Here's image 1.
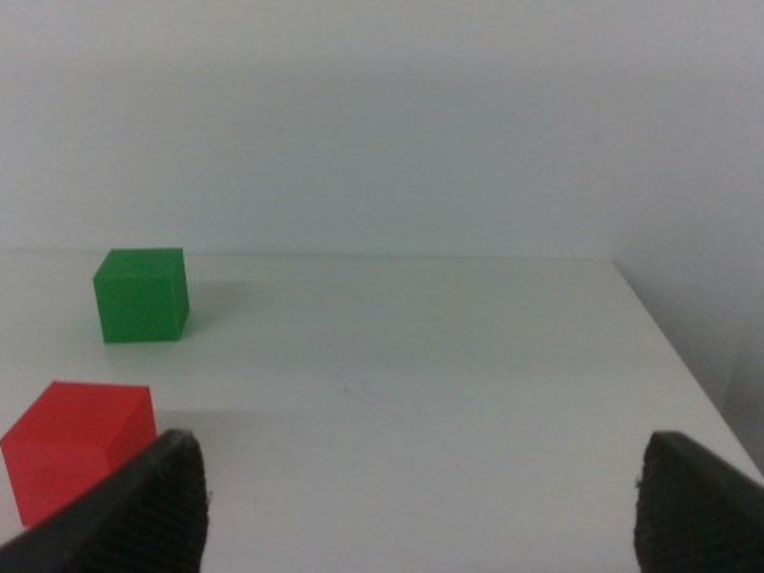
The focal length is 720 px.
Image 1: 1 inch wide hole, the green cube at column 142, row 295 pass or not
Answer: Nope.
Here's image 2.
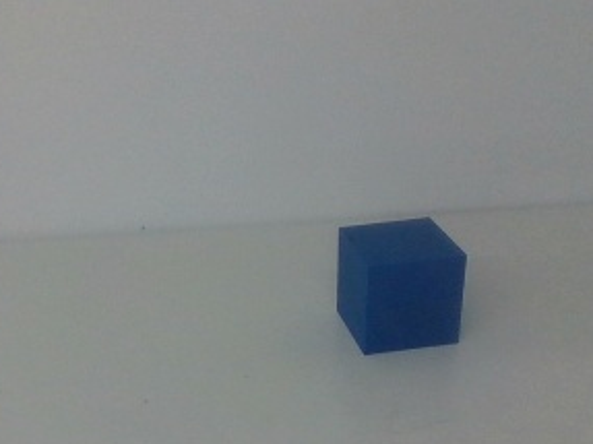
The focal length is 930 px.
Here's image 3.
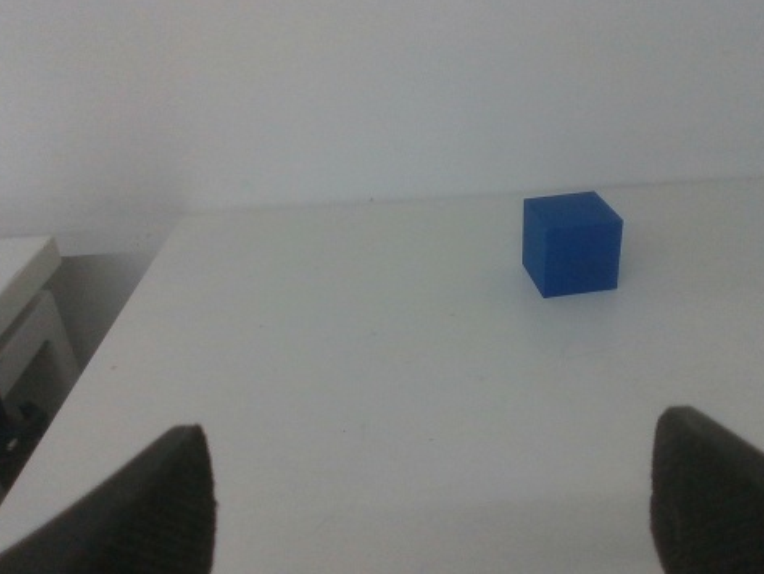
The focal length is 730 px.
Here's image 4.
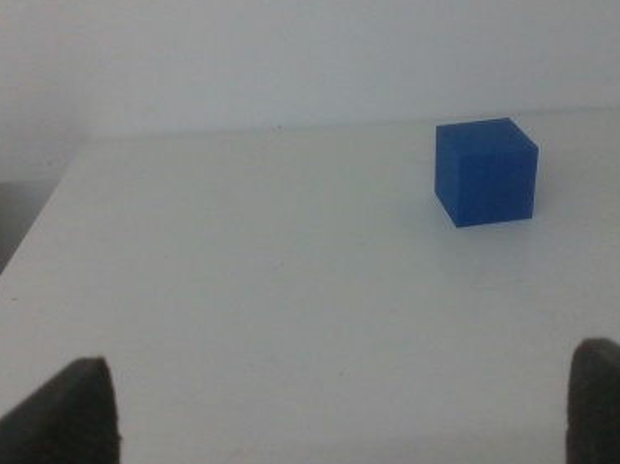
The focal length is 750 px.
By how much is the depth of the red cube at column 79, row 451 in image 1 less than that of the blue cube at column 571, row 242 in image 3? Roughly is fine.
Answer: 5 inches.
